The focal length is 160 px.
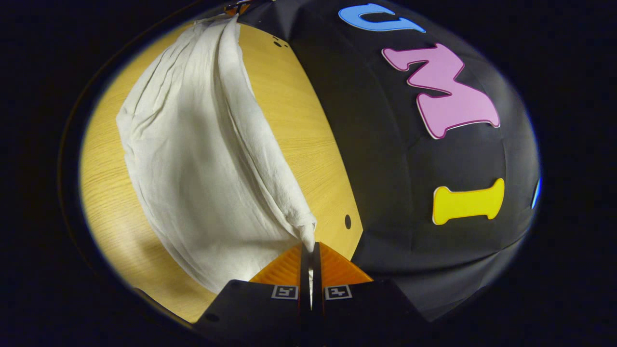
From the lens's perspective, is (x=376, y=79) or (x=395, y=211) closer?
(x=376, y=79)

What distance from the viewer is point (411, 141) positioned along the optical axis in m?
0.388

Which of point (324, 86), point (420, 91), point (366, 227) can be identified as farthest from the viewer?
point (366, 227)

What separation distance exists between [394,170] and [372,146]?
0.118 metres

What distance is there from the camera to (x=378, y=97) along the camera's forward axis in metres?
0.393

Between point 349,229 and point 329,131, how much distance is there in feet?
1.381

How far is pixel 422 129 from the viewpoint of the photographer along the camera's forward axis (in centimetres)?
34.9

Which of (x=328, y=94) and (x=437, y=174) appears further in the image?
(x=328, y=94)

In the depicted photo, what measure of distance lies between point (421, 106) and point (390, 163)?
24.4 centimetres

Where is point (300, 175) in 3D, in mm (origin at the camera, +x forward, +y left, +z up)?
(370, 23, 7)

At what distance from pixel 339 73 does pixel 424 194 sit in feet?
1.877

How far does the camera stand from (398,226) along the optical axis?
0.521 metres

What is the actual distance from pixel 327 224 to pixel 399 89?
1.680ft

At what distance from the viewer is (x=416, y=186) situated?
42.8cm

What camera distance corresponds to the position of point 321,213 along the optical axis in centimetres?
40.8

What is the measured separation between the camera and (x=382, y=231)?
1.896 feet

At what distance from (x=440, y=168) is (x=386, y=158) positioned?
0.644ft

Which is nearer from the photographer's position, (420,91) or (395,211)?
(420,91)

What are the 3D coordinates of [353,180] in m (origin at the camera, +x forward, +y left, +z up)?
(0.587, -0.171, -0.010)

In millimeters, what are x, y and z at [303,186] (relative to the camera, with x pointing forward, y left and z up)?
(371, 15, -23)

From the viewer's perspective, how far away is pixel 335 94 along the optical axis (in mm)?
482

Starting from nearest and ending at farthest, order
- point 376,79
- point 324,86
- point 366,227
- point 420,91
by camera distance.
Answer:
point 420,91, point 376,79, point 324,86, point 366,227

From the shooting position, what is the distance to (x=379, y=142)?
46.0 cm
